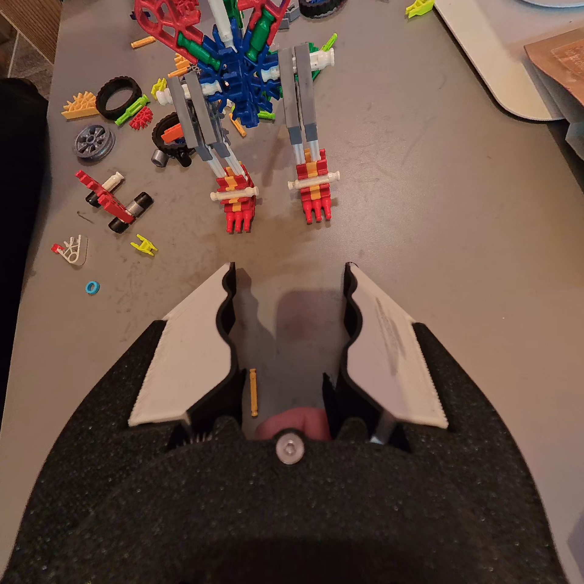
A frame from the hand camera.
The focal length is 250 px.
What's the range from the camera to pixel 431,227?

About 5.9 inches.

Distance from camera to pixel 15,156 minus distance to pixel 368,412: what is it?

Depth difference is 5.5 inches.

Of pixel 479,41 and pixel 279,70, which one is farther from the camera?

Looks like pixel 479,41.

What's the camera depth reading for pixel 271,313?

Around 6.1 inches.

How far into the scene is pixel 304,300, counting from the camera?

Around 6.1 inches.

